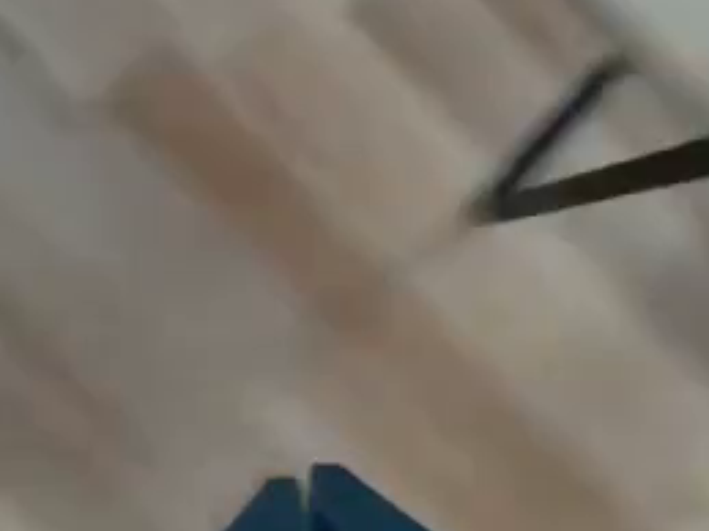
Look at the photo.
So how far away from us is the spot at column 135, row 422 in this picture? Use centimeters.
32.5
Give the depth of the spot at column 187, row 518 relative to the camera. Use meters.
0.328
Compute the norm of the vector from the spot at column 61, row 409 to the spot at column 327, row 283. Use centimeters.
11.3
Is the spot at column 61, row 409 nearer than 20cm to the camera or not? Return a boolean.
False
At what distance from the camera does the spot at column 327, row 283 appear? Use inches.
13.7
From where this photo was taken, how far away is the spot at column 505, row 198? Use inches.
14.5
